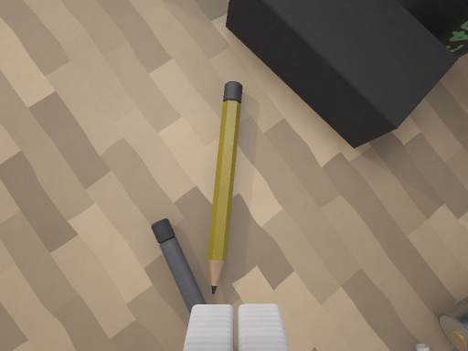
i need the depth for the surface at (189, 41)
19 centimetres

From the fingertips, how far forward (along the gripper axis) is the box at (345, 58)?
8 centimetres

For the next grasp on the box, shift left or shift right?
Right

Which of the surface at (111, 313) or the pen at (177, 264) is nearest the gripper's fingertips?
The pen at (177, 264)

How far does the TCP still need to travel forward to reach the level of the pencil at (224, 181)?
9 centimetres

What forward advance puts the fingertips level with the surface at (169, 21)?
13 centimetres

